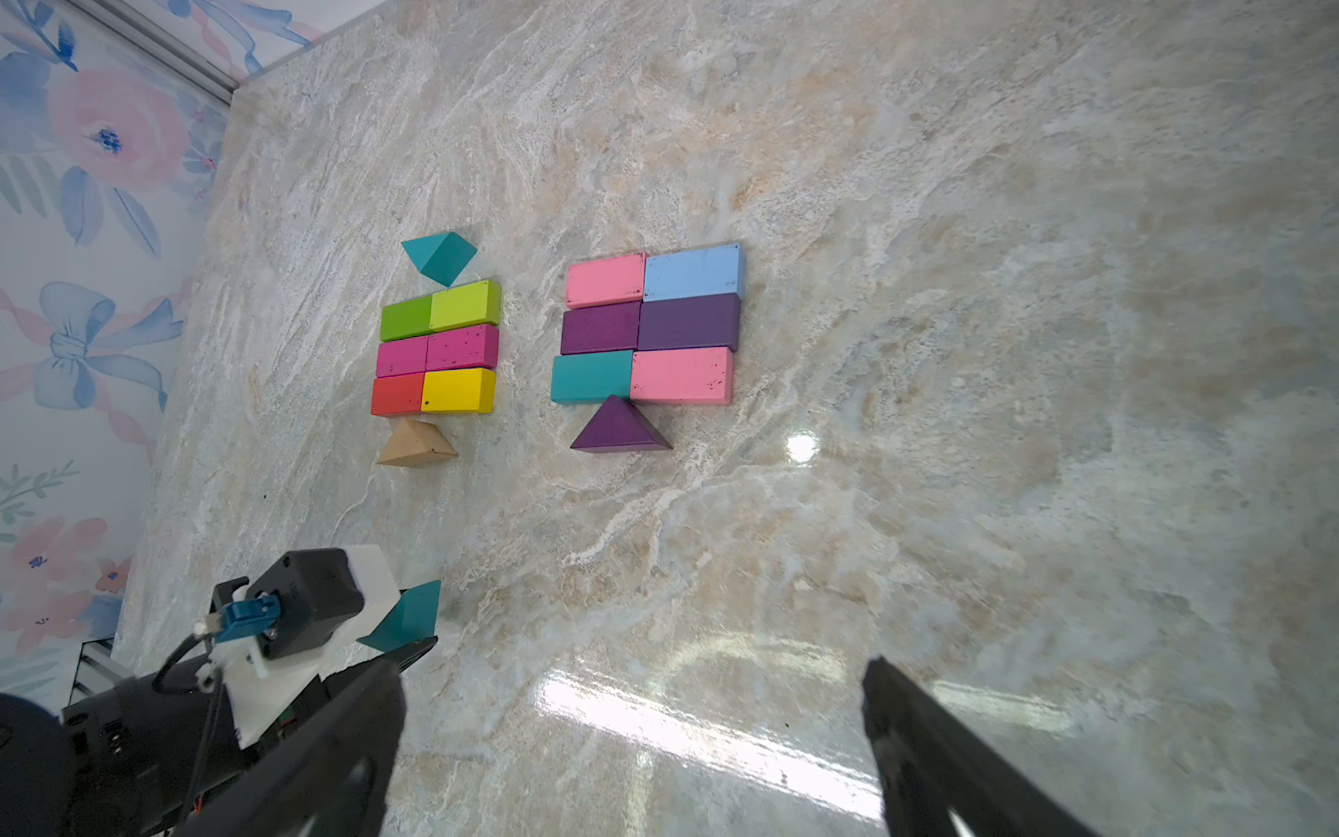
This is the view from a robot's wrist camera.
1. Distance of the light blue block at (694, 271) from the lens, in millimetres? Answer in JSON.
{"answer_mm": 289}
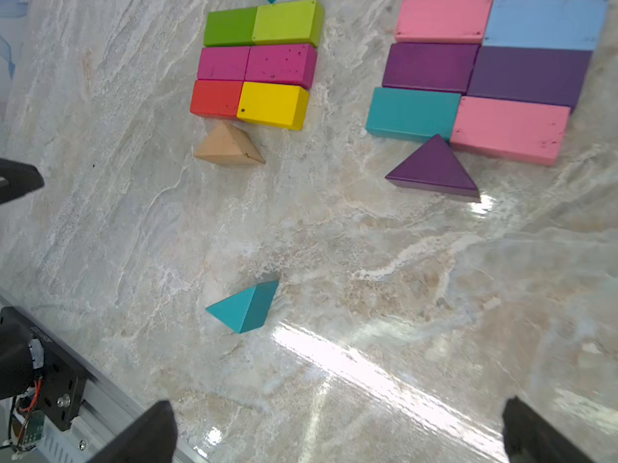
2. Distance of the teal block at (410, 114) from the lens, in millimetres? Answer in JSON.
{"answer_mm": 232}
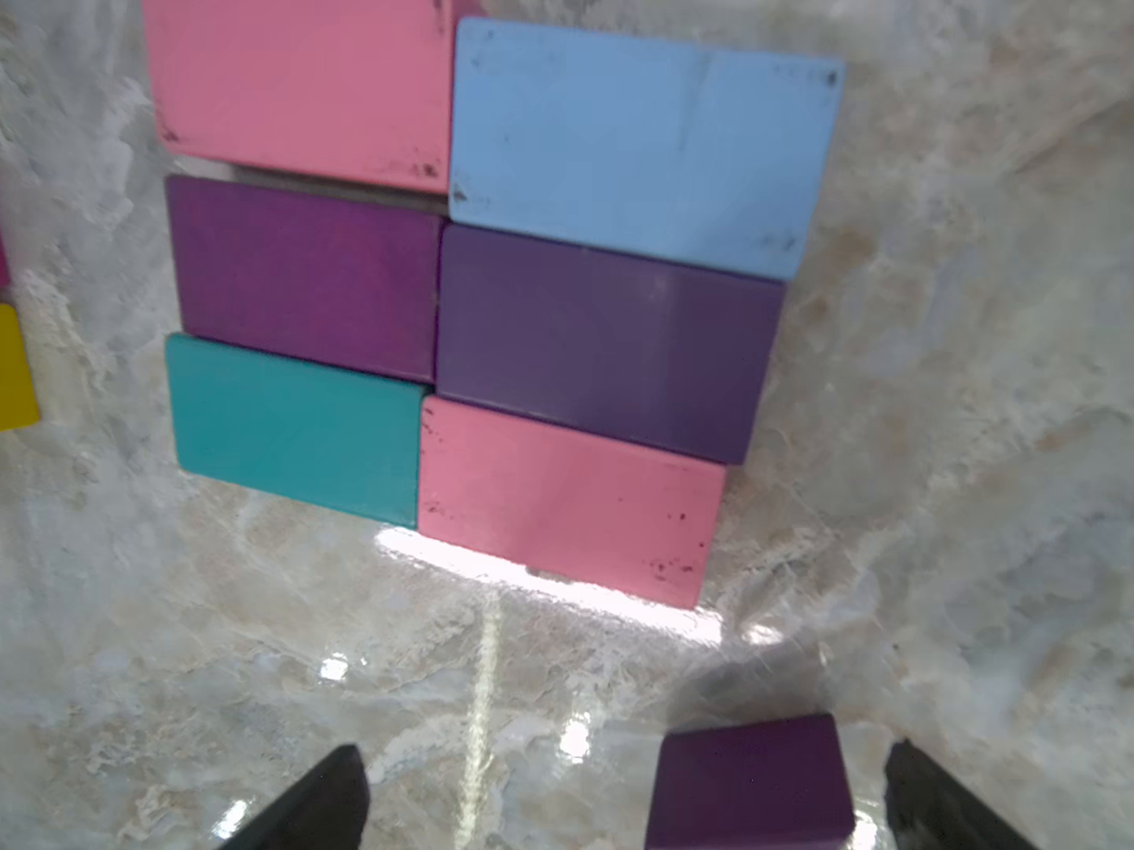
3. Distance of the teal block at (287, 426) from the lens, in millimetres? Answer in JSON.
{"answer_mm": 115}
